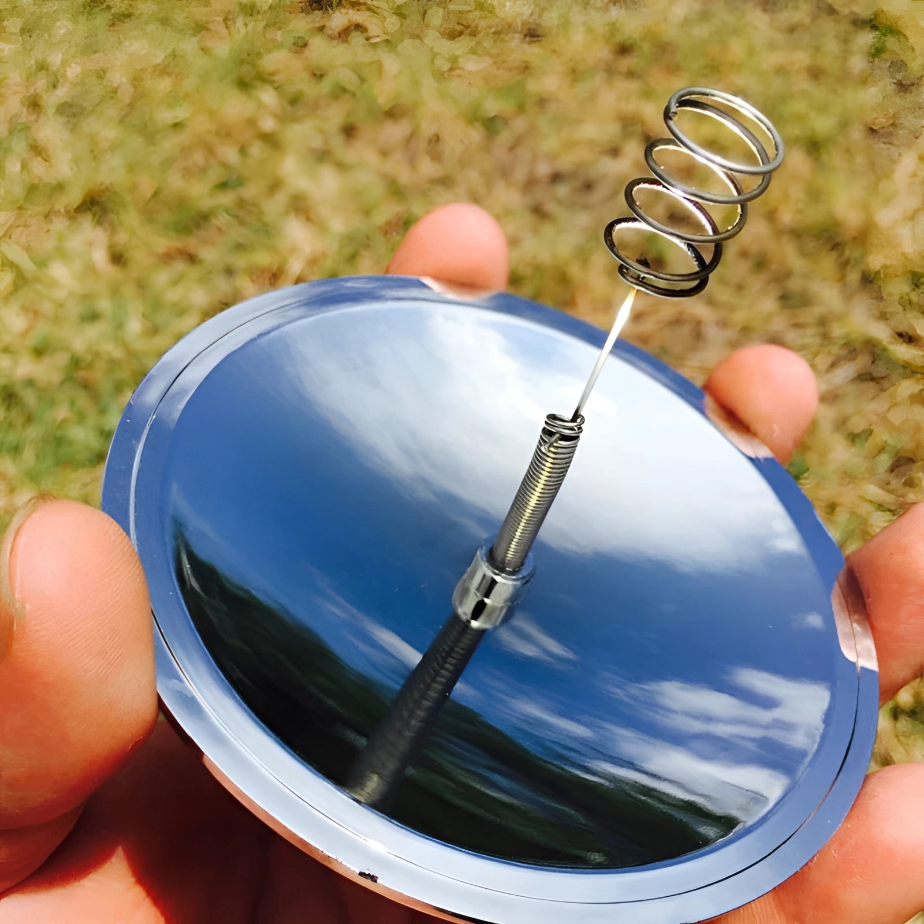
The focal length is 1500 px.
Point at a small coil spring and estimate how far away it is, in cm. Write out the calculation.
Pixel: (692, 194)
Endpoints: (648, 290), (740, 98)
Apparent size = sqrt((740 - 648)^2 + (290 - 98)^2) = 213 px
Real size: about 2.6 cm
Distance = focal length * real size / apparent size = 1500 * 2.6 / 213 = 18.3 cm
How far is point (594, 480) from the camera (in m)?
0.218
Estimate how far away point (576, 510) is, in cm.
21.5
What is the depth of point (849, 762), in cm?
19.2
